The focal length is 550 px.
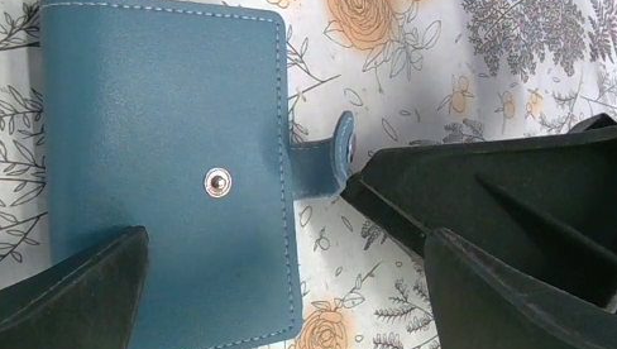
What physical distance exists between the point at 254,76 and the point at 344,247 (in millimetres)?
85

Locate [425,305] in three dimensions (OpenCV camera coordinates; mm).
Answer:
(53, 60, 249)

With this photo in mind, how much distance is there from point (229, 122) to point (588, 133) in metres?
0.11

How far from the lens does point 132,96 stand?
143 mm

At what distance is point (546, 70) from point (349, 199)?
21.7 cm

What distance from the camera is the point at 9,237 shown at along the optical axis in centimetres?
14.0

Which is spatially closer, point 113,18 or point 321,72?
point 113,18

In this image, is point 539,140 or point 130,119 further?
point 539,140

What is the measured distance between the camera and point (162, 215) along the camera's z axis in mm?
150

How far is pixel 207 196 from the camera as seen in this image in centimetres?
15.8

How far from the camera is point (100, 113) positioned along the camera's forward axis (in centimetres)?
13.9

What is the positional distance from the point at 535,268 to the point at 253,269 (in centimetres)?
8.8

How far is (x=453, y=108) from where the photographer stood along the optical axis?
271 millimetres

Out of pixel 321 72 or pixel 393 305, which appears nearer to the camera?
pixel 321 72

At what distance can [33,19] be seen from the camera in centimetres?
14.7

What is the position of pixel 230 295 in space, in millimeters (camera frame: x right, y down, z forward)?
(-23, 36, 161)

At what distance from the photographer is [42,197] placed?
146 mm
